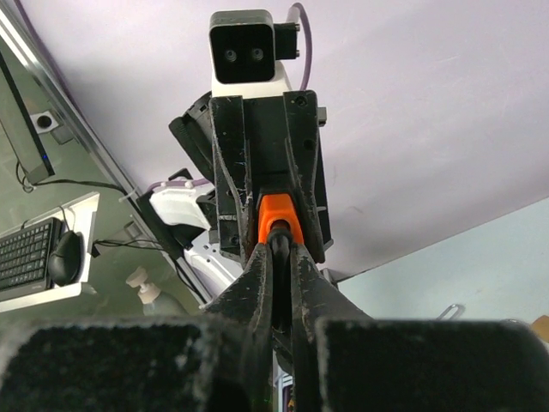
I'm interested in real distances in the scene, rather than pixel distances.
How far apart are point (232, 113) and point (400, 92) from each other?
58.2 cm

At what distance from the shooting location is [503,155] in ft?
2.50

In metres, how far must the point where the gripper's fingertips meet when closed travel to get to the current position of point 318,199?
0.09

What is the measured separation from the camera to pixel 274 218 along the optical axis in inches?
6.01

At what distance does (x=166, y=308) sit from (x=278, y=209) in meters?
0.78

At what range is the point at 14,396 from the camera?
0.103 feet

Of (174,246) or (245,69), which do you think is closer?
(245,69)

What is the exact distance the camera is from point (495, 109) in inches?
28.51

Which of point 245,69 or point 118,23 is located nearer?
point 245,69

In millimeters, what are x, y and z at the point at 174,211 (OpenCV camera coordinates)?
(-137, 8, 510)

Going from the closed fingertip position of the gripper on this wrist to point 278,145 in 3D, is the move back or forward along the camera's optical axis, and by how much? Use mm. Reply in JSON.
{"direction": "forward", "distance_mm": 93}

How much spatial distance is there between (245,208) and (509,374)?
15.6 centimetres

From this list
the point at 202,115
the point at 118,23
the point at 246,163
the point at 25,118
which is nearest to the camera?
the point at 246,163

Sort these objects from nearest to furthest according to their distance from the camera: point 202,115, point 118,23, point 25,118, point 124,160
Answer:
1. point 202,115
2. point 25,118
3. point 118,23
4. point 124,160

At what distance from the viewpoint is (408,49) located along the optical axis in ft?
2.24

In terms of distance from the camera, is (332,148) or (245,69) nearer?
(245,69)

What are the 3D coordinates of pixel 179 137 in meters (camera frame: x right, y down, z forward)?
(-0.085, -0.061, 0.333)

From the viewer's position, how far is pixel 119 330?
0.04 metres

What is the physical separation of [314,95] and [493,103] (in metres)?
0.65

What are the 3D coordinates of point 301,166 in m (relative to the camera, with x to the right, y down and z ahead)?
(0.016, -0.023, 0.212)

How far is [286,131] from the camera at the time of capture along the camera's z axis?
0.791ft

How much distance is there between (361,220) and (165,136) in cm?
45.9

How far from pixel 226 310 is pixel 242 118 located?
0.539 feet

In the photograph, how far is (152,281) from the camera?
88.4 centimetres

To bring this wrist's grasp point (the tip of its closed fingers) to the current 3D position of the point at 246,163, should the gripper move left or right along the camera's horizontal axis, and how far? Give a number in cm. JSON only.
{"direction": "left", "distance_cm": 1.9}

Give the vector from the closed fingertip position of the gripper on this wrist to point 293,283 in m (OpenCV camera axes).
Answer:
(0.001, 0.003, -0.050)

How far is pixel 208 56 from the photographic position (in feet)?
2.28
